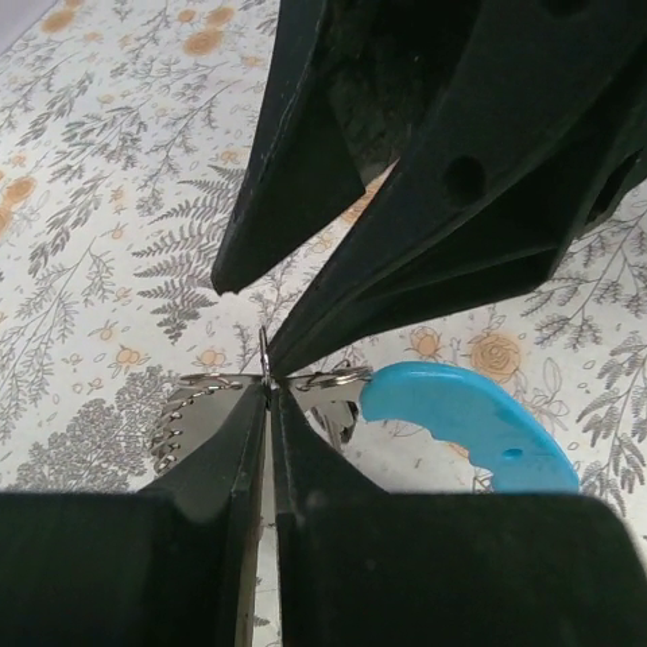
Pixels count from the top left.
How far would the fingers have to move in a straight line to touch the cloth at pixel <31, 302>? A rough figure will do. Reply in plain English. About 302 millimeters straight-line.
